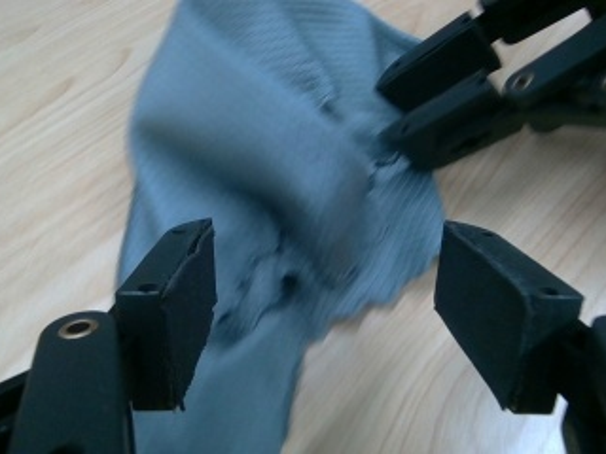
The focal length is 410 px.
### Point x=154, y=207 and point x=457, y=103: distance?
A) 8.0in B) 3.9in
B

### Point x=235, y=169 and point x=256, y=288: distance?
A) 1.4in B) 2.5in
A

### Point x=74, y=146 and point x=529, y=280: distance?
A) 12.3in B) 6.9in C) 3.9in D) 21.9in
B

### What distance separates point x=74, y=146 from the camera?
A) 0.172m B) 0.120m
A

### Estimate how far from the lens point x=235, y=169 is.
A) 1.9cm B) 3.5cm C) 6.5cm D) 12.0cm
D

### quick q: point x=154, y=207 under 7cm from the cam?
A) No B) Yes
A

